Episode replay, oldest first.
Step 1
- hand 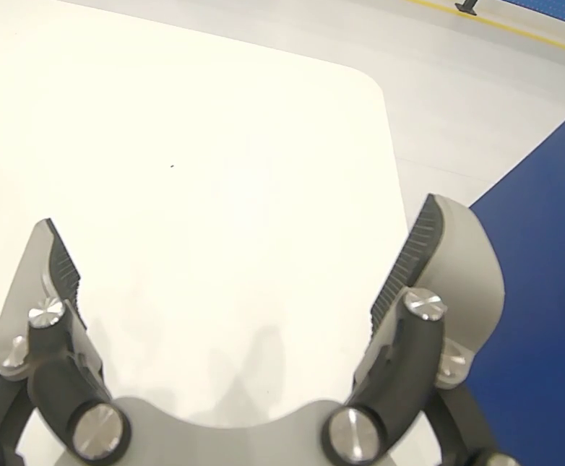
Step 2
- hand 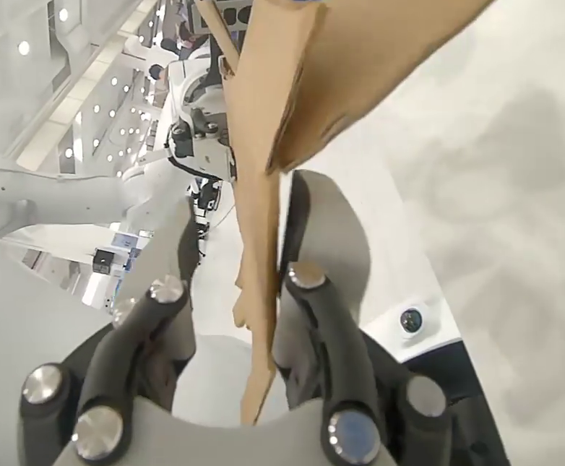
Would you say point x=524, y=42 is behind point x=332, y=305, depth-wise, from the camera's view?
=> Yes
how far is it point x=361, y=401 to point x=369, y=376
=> Roughly 6 mm in a straight line.
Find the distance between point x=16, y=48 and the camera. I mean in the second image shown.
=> Depth: 3999 mm.
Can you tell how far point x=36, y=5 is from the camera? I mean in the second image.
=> Around 4045 mm.
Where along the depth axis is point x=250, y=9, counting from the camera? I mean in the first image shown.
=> That's 2029 mm.
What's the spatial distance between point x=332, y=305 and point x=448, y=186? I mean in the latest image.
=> Close to 260 mm.
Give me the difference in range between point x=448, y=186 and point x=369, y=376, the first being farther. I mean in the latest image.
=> About 232 mm.
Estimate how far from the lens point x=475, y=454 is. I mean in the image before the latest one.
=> I'd say 78 mm.
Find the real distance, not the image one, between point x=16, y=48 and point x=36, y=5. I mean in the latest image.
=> It comes to 715 mm.
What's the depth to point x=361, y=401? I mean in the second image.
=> About 68 mm from the camera.
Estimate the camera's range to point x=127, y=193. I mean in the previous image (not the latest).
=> Depth: 284 mm.
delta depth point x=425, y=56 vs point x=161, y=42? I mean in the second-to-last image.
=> Approximately 1761 mm.
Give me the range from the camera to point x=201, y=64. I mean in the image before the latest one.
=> The camera is 409 mm from point x=201, y=64.
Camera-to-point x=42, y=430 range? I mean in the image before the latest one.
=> Estimated at 185 mm.
